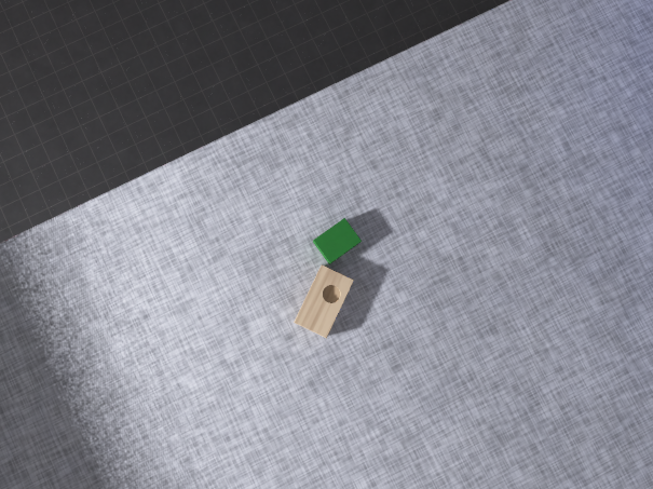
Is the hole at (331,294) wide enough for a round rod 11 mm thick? Yes
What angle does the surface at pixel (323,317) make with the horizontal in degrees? 0
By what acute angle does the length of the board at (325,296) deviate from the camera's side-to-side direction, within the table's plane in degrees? 65
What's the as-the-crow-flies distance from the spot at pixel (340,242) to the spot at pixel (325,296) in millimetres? 56
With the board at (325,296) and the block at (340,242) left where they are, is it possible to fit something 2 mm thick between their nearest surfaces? Yes
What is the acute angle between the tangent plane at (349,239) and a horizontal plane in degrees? 0
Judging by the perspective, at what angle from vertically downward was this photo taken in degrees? 7
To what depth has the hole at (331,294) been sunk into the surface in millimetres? 6
